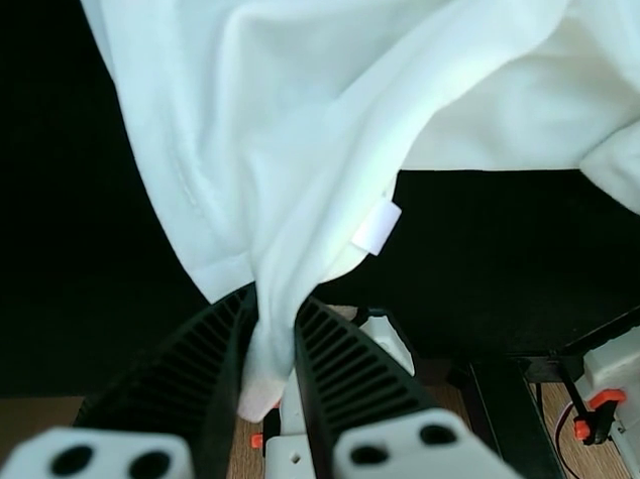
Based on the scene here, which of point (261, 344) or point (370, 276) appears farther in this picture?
point (370, 276)

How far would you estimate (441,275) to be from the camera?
0.732 feet

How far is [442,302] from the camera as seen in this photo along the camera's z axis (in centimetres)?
23.3

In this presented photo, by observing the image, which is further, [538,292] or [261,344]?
[538,292]

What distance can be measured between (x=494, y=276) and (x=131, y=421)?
19.2 cm

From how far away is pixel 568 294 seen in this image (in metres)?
0.242

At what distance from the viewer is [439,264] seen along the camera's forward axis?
0.716ft

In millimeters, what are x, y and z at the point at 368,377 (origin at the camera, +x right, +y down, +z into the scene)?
(10, 28, 92)

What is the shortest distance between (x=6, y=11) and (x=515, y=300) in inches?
9.62

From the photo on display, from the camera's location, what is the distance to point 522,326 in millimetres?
253

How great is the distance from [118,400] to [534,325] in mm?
233

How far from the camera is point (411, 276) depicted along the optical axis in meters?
0.220

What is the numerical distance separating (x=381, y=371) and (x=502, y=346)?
194mm

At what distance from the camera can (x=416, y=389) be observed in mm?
88

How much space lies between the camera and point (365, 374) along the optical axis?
93 millimetres

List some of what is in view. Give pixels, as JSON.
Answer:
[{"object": "white shirt", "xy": [331, 128]}]

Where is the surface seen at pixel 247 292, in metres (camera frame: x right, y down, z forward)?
(-0.020, 0.015, 0.126)

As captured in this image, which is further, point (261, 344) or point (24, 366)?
point (24, 366)
